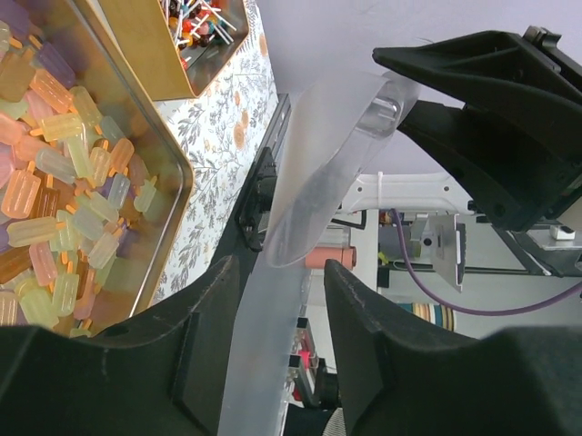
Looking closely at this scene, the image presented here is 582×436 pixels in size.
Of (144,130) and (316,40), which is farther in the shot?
(316,40)

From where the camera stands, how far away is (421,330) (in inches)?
2.95

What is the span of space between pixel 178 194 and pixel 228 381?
0.336 metres

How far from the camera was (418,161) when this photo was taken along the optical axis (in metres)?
0.818

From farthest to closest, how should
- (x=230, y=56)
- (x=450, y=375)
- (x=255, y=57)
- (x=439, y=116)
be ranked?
(x=255, y=57), (x=230, y=56), (x=439, y=116), (x=450, y=375)

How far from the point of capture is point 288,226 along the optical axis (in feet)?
0.455

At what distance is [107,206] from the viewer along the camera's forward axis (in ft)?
0.876

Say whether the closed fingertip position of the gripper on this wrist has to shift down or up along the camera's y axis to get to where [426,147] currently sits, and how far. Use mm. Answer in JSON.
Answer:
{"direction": "up", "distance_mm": 64}

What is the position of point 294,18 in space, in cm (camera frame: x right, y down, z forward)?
(1.9, -38.1, 66.5)

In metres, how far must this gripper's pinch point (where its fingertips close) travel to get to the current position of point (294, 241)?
0.013

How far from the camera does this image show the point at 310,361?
1.011m

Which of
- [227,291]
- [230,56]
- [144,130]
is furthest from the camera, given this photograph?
[230,56]

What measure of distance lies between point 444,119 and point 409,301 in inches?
118.69

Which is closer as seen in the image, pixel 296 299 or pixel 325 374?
pixel 296 299

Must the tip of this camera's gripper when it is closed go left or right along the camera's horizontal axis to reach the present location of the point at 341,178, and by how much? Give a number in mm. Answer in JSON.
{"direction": "right", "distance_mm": 27}

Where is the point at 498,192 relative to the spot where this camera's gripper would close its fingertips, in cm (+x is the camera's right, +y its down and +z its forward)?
(12.2, -3.4, 4.9)

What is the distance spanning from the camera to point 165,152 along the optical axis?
29.5 centimetres

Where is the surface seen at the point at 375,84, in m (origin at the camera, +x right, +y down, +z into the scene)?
(0.040, -0.060, 0.156)

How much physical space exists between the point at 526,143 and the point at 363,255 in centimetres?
274.9

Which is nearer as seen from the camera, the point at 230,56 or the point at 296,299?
the point at 230,56

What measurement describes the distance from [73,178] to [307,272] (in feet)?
2.846

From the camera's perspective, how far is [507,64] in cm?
19.8

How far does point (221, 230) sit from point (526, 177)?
373mm

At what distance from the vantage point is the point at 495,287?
2.975 meters

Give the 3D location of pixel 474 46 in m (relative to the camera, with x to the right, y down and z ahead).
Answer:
(0.115, -0.105, 0.213)

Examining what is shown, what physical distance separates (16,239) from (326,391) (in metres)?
1.073

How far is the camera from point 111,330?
73 mm
